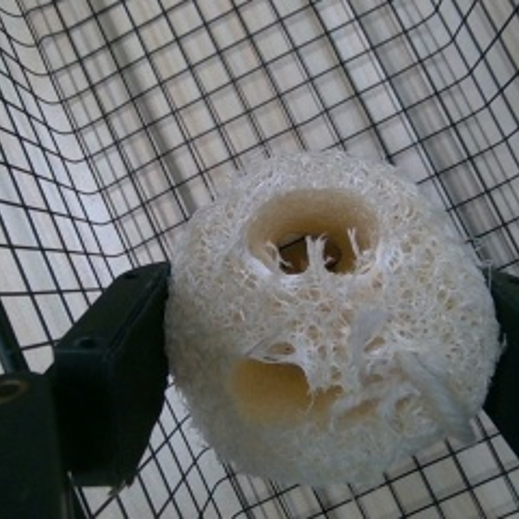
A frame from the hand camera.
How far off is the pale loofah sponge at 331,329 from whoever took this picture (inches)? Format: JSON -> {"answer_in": 2.8}
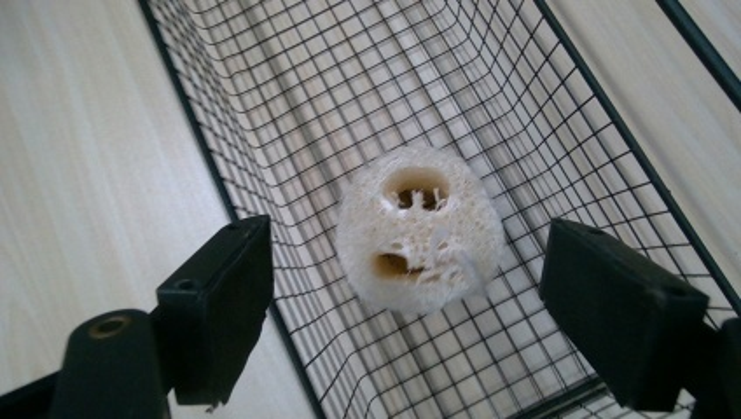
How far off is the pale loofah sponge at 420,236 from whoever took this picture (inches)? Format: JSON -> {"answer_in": 5.3}
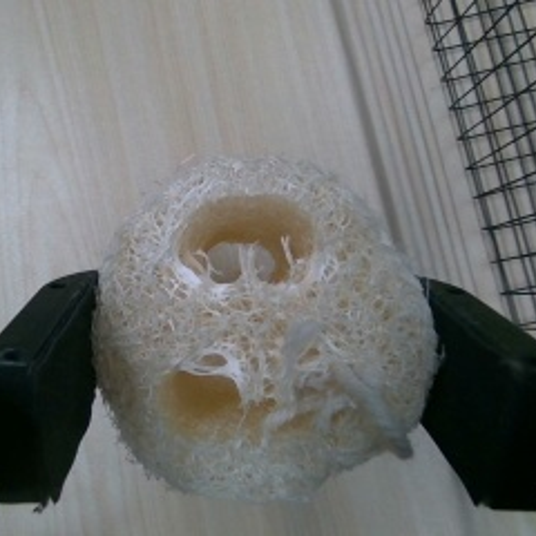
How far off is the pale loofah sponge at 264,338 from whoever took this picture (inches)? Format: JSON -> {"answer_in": 2.7}
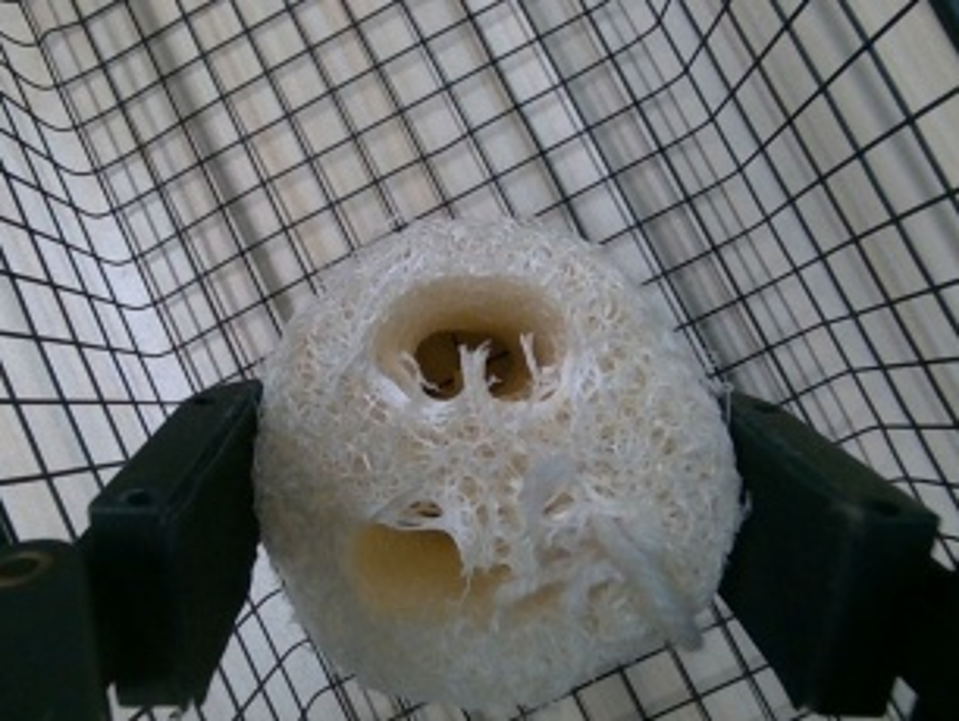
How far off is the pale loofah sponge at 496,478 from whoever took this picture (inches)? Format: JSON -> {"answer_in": 2.7}
